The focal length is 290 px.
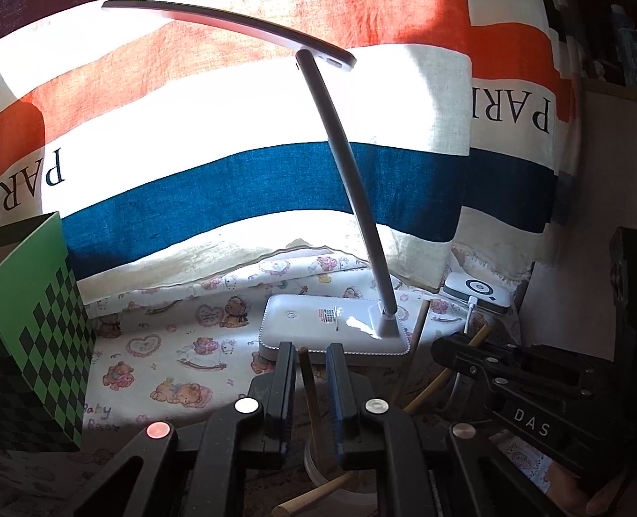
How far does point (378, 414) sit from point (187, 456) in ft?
0.178

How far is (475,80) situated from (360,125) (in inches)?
6.21

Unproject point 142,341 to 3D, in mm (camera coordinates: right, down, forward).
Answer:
(-167, 77, 228)

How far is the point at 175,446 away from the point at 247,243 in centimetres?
22.6

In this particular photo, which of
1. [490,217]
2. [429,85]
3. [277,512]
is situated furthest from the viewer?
[490,217]

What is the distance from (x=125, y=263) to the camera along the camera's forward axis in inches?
8.85

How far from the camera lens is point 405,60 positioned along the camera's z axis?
0.501 feet

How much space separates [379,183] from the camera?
0.691 feet

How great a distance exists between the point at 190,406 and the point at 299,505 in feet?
0.398

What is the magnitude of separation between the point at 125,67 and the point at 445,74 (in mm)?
254

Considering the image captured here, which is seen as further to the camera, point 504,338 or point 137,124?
point 504,338

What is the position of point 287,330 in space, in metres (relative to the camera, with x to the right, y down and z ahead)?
(-0.027, 0.061, 0.238)

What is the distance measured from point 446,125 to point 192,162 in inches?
7.81

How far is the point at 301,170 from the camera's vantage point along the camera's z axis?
0.246 metres

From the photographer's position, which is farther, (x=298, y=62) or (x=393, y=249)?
(x=393, y=249)

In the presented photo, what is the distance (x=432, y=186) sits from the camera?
18.6 centimetres

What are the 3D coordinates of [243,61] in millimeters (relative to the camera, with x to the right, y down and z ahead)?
(-58, -161, 187)

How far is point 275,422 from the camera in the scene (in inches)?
2.79

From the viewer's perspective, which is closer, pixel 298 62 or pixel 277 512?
pixel 277 512

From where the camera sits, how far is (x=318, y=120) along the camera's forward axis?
22.4 cm

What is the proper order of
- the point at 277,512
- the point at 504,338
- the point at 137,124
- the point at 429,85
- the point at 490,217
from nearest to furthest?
the point at 277,512 < the point at 429,85 < the point at 137,124 < the point at 490,217 < the point at 504,338

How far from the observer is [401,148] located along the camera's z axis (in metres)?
0.186

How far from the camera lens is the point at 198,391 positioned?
0.188m
